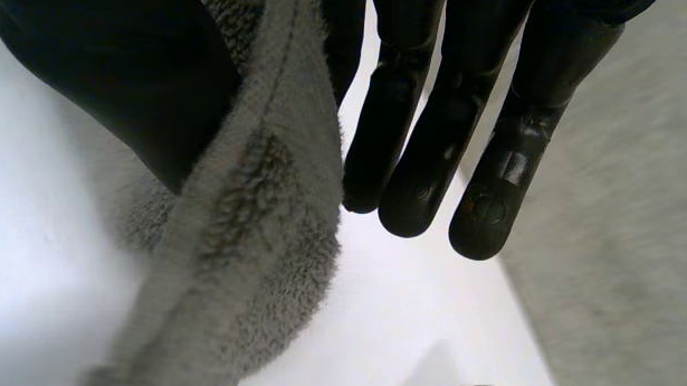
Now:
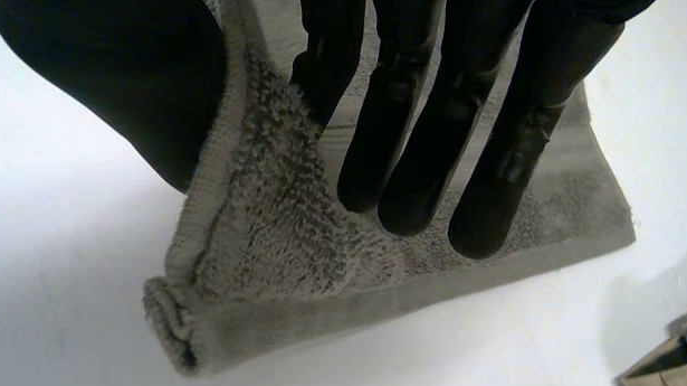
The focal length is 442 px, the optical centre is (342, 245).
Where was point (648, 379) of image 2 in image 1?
out of view
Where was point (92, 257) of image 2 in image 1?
out of view
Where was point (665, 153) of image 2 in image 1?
[394, 294]
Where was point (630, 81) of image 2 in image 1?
[368, 235]
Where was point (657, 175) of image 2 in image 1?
[385, 313]
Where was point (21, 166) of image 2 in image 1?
out of view
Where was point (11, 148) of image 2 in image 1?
out of view
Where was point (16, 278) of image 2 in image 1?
out of view
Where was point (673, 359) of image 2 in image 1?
out of view
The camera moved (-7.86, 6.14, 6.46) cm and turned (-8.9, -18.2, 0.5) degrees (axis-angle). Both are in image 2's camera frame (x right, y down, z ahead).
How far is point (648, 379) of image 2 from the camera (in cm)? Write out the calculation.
Same point in image 1: out of view, so can't triangulate
Depth ≈ 26.9 cm
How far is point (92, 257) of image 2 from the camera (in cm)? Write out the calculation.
Same point in image 1: out of view, so can't triangulate
Depth ≈ 19.2 cm
